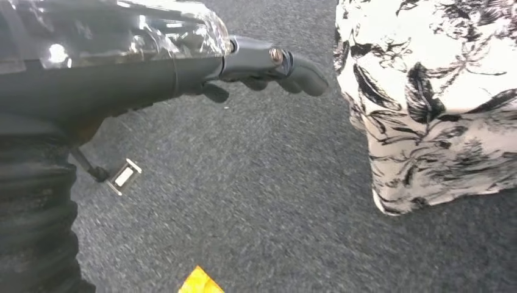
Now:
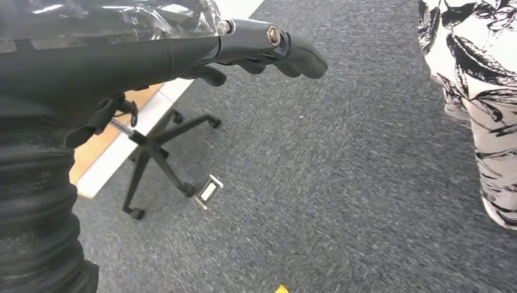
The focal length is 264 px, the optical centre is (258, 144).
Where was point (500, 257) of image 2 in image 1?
[370, 231]
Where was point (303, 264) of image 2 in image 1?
[219, 245]
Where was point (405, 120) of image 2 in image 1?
[315, 120]
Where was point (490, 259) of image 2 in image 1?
[363, 233]
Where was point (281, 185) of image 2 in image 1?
[202, 172]
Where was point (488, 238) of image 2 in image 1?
[364, 217]
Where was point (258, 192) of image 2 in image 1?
[179, 178]
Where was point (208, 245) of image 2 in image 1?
[121, 232]
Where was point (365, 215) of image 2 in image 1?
[277, 200]
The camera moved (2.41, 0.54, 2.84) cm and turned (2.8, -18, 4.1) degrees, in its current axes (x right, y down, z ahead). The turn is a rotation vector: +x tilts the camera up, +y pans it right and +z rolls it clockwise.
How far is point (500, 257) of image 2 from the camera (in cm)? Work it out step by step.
Match in image 1: (370, 231)
Lens distortion: small
With the camera's turn undone = (370, 231) rotated by (-2.8, 18, -4.1) degrees = (500, 254)
Parallax in y = 254 - 257 = -3 px, too small to triangulate
Depth: about 42.5 cm
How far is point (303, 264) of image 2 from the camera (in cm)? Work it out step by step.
Match in image 1: (219, 245)
Lens distortion: small
With the camera's turn undone = (219, 245) rotated by (-2.8, 18, -4.1) degrees = (311, 261)
Parallax in x = 311 - 303 = 8 px, too small to triangulate
Depth: about 60.4 cm
